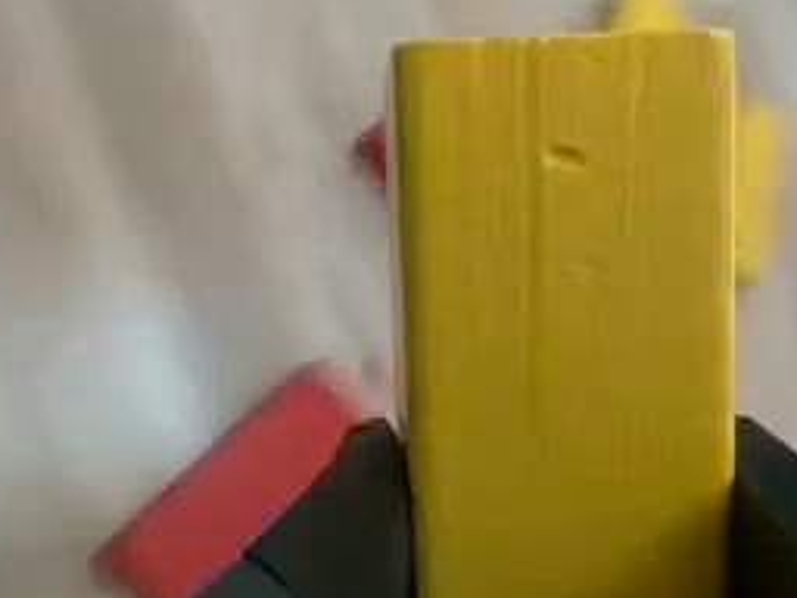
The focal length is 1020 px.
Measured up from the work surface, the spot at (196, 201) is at 0 mm.
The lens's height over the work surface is 280 mm.
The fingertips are 187 mm off the work surface.
